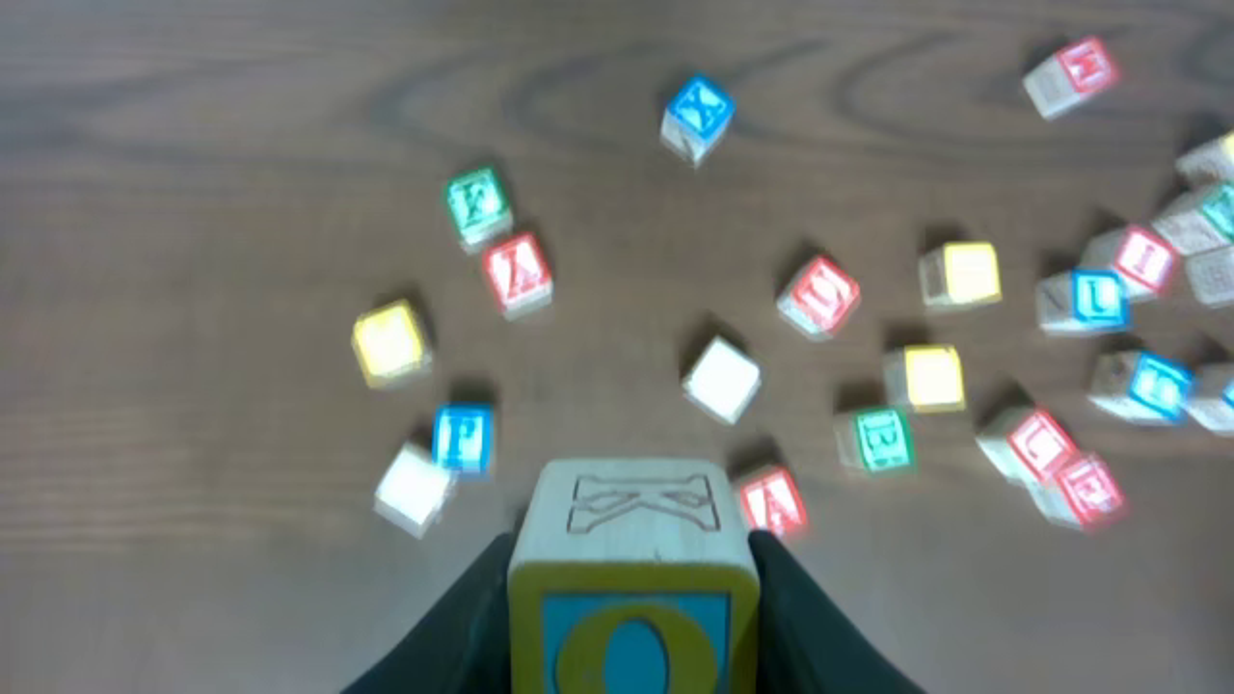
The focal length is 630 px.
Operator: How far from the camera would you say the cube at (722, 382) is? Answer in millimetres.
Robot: 345 mm
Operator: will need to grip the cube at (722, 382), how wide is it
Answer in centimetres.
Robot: 3.5 cm
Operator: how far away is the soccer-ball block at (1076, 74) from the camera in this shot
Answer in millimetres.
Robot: 373 mm
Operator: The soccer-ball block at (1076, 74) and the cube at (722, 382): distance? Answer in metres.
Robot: 0.287 m
